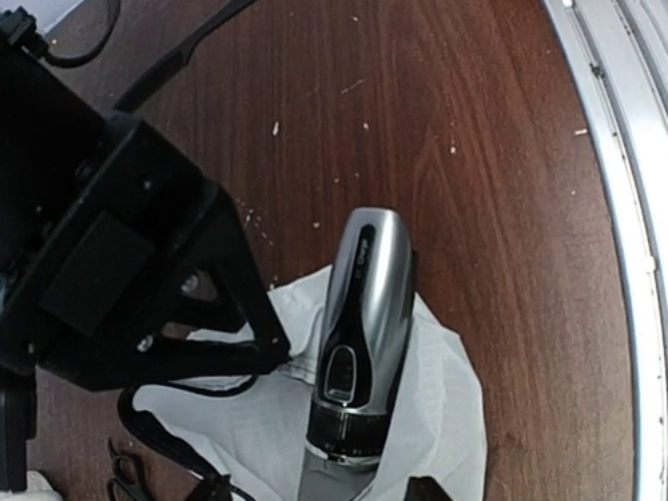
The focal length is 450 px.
Q1. Report the point-to-point distance between the surface at (28, 442) and the surface at (43, 76).
[a] 16.7 in
[b] 31.9 in
A1. [a]

Q2. Need depth of the surface at (43, 76) from the camera.
[a] 5.7 in
[b] 1.4 in
[c] 3.6 in
[d] 2.3 in
A2. [c]

Q3. Figure out the depth difference between the surface at (191, 376) and the closer surface at (91, 309)
[a] 5.3 in
[b] 3.6 in
[c] 2.5 in
[d] 1.7 in
A3. [d]

Q4. If I'm looking through this camera, how far away is the surface at (568, 334)?
[a] 15.2 in
[b] 3.4 in
[c] 7.2 in
A4. [c]

Q5. The surface at (362, 185) and the surface at (91, 309): distance?
[a] 2.0 in
[b] 6.8 in
[c] 1.1 in
[d] 3.7 in
A5. [b]

Q6. Is the surface at (28, 442) located more distant from the camera compared to the surface at (362, 185)?
[a] No
[b] Yes
A6. [b]

